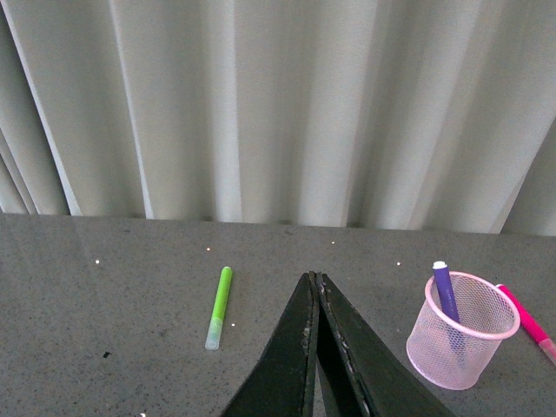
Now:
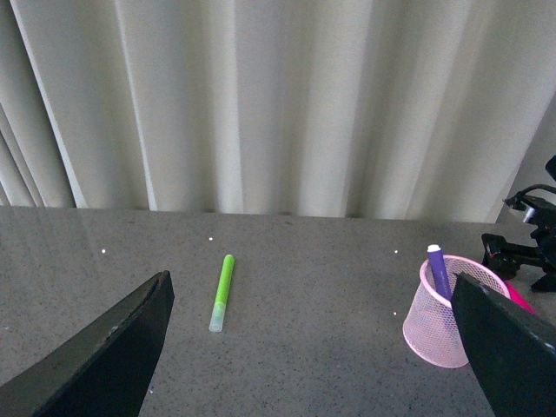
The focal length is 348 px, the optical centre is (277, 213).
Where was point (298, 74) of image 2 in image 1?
[299, 80]
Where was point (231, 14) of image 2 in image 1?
[231, 19]
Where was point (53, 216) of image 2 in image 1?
[46, 224]
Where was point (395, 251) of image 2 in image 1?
[398, 263]
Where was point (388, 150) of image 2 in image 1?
[391, 159]
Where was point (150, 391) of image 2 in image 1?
[143, 414]
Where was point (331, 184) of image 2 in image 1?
[332, 193]
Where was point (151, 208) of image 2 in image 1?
[147, 216]
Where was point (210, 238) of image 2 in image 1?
[208, 248]
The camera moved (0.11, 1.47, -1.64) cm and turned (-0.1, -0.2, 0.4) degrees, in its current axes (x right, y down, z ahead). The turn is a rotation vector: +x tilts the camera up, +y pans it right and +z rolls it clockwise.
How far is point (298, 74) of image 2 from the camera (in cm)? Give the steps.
Match in image 1: (299, 80)
Lens distortion: small
Corrected for the turn = (299, 80) rotated by (0.1, 0.2, -0.4) degrees = (299, 79)
Disparity in y = 79 - 74 = 5 px, too small to triangulate
Estimated depth: about 53.6 cm
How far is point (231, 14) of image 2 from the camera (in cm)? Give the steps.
Match in image 1: (231, 19)
Lens distortion: small
Corrected for the turn = (231, 19) rotated by (0.1, 0.2, -0.4) degrees = (231, 19)
Disparity in y = 19 - 14 = 5 px, too small to triangulate
Estimated depth: about 44.8 cm
